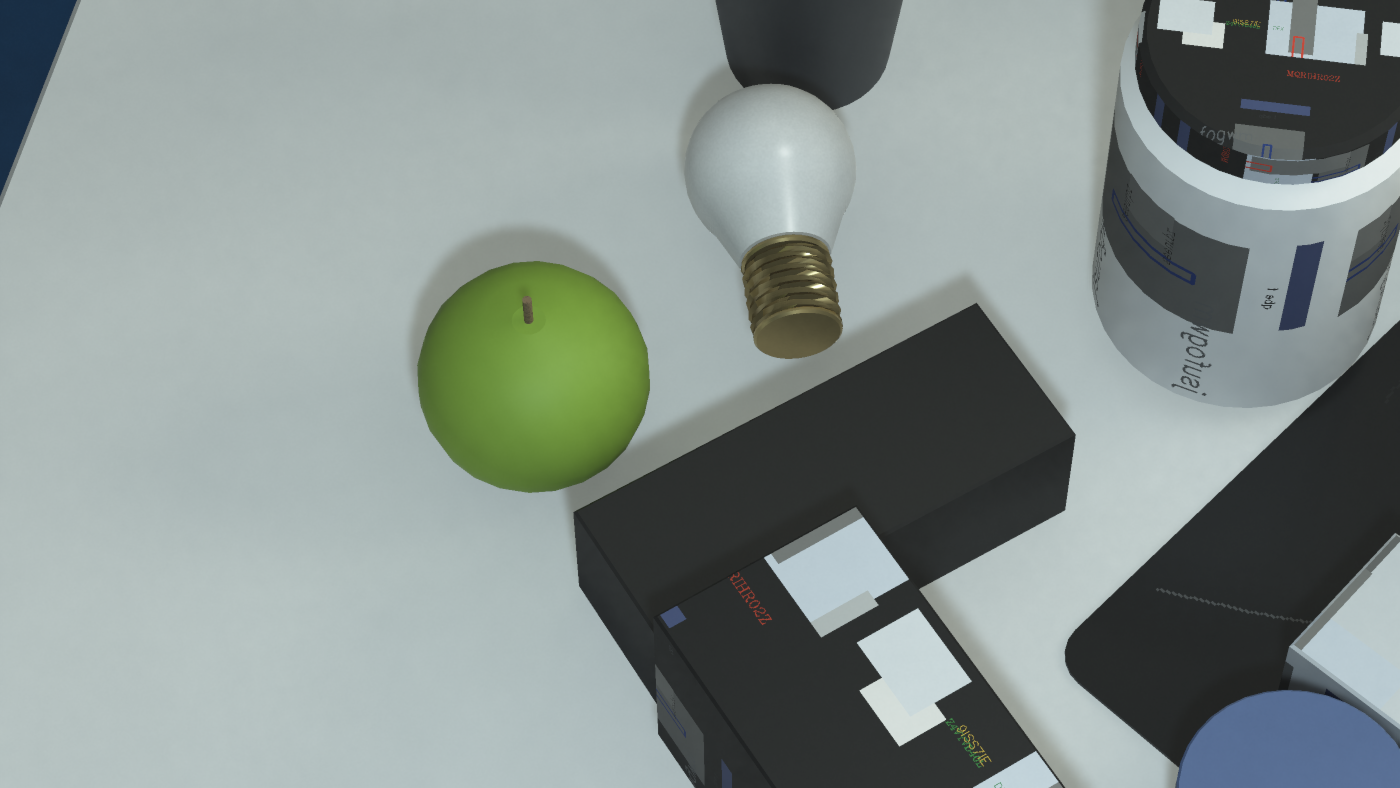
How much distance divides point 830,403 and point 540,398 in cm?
7.8

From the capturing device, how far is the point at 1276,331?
41.54 inches

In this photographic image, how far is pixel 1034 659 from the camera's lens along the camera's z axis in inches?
41.62

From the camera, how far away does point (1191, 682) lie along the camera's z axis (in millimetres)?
1052

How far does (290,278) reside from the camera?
1123 mm

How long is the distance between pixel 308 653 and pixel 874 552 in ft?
0.545

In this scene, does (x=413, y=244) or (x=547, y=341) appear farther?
(x=413, y=244)

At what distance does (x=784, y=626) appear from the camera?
986mm

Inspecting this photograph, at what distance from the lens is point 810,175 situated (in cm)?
108.9

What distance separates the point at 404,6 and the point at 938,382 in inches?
8.84

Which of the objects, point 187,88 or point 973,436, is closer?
point 973,436

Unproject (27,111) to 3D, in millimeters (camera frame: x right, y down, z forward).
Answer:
(-363, -153, 2117)

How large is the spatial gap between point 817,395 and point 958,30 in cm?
16.4

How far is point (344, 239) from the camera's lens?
3.706ft

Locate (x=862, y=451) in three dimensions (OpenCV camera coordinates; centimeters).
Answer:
(4.3, 1.5, 104.2)

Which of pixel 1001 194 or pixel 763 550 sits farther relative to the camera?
pixel 1001 194

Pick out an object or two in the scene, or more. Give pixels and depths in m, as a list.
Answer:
- block (834,447): 1.042 m

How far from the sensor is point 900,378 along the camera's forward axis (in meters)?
1.053
